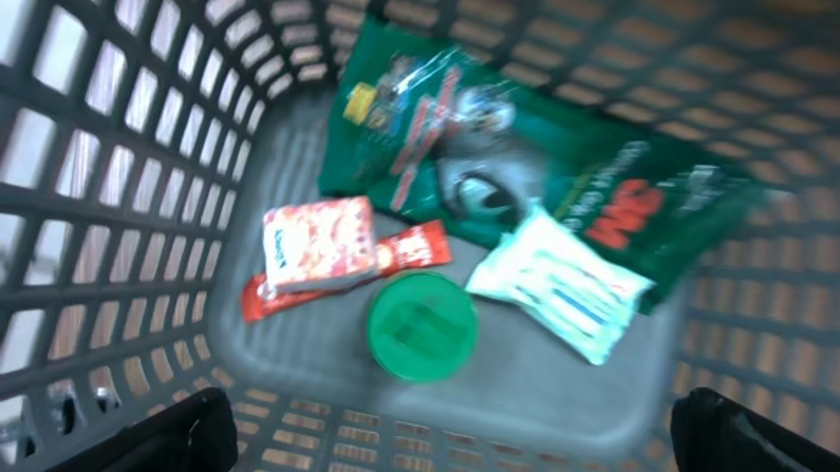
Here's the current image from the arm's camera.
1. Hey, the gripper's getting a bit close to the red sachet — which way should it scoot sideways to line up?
left
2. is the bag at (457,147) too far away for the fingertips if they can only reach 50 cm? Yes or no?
no
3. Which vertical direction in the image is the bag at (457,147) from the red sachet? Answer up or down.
up
